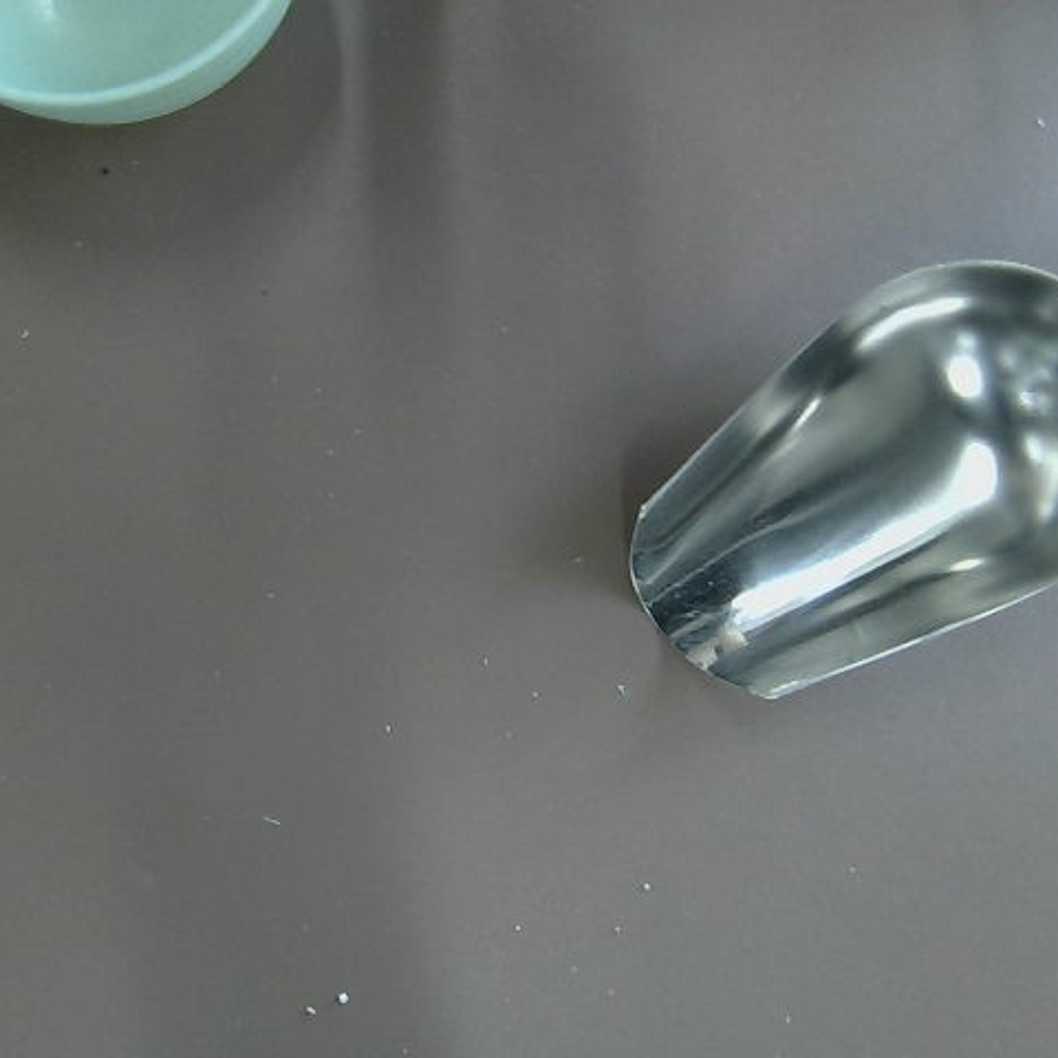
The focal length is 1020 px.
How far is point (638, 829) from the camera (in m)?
0.324
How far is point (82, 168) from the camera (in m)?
0.329
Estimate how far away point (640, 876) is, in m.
0.324
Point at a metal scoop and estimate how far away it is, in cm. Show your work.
Location: (944, 452)
Edge pixels: (851, 309), (975, 618)
Span in pixels = sqrt((975 - 851)^2 + (618 - 309)^2) = 333 px
Actual span: about 9.9 cm
Distance = focal length * actual span / span in pixels = 1020 * 9.9 / 333 = 30.3 cm
